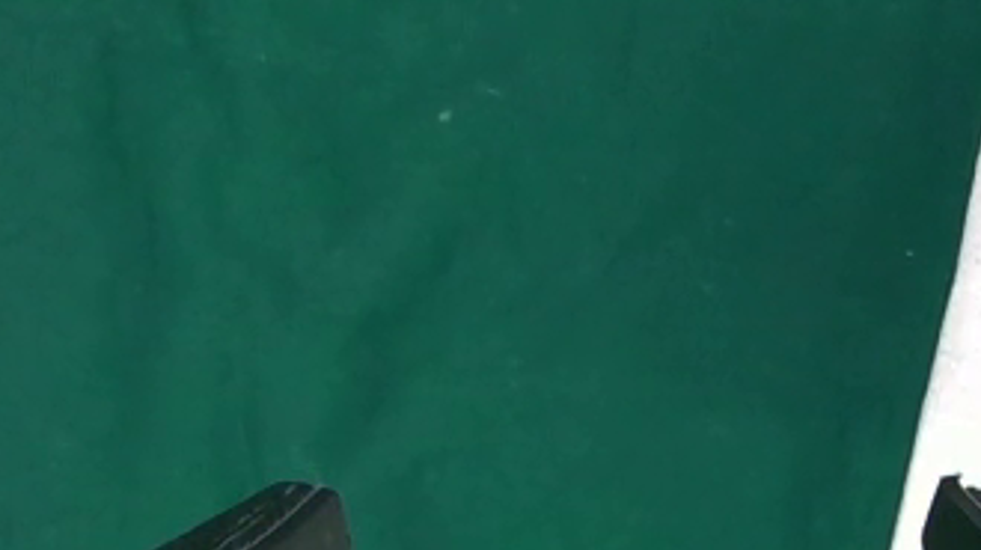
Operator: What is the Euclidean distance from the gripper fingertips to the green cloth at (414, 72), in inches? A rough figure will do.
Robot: 6
